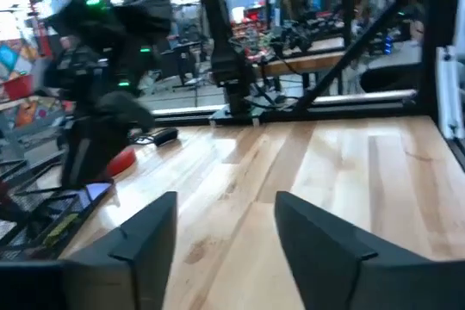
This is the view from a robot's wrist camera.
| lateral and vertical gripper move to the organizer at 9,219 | left 10 inches; down 5 inches |
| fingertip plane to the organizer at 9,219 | 8 inches |
